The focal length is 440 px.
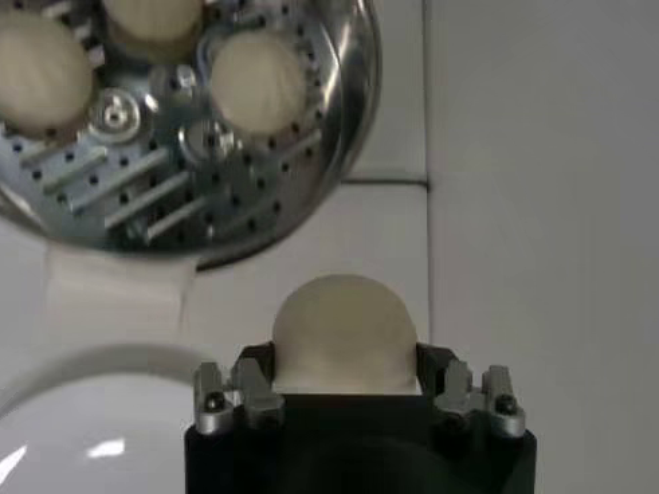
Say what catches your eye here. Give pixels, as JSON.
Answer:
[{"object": "baozi", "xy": [345, 334]}]

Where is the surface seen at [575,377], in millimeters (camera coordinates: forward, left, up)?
(320, -179, -95)

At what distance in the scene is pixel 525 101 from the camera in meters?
0.401

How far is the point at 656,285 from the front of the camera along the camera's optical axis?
0.888 feet

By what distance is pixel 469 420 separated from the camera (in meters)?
0.150

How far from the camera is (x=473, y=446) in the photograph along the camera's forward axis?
139 millimetres

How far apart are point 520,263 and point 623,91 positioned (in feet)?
0.492

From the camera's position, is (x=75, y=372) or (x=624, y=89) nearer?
(x=624, y=89)

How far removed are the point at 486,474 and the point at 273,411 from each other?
0.223ft

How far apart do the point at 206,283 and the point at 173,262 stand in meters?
0.184

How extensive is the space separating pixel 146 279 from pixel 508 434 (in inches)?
8.84

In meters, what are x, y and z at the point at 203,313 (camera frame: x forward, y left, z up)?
(0.463, 0.134, -0.070)

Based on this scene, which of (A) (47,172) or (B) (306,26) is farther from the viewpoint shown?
(B) (306,26)

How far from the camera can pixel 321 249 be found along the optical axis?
507mm

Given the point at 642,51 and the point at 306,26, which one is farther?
the point at 306,26

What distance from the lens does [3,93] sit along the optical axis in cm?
27.5

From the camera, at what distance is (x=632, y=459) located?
27.1 centimetres

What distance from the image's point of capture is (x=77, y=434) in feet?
1.347
